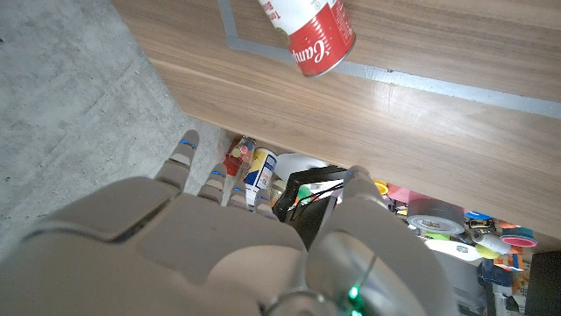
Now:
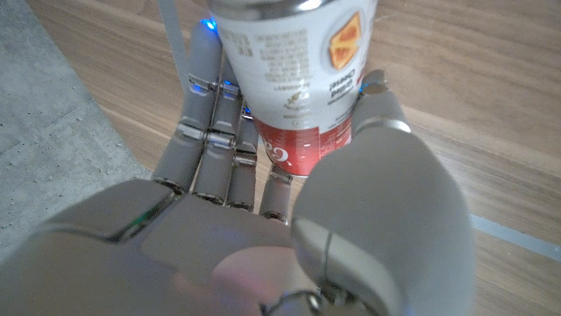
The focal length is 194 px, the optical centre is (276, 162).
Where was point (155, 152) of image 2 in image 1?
[198, 95]
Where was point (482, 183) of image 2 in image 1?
[484, 52]
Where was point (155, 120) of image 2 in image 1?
[198, 61]
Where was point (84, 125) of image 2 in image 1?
[141, 78]
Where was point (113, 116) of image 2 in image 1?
[161, 66]
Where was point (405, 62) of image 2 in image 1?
out of view
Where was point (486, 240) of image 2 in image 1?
[491, 112]
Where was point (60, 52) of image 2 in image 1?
[116, 10]
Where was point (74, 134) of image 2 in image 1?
[136, 86]
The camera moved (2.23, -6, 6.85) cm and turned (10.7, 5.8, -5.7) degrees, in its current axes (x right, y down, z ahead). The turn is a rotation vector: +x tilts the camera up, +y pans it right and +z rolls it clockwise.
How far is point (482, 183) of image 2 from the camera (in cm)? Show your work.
Match in image 1: (484, 52)
Lens distortion: small, but non-square pixels can throw off triangulation
Estimated depth ≈ 16.7 cm
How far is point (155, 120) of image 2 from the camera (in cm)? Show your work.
Match in image 1: (198, 61)
Lens distortion: small, but non-square pixels can throw off triangulation
Estimated depth ≈ 30.9 cm
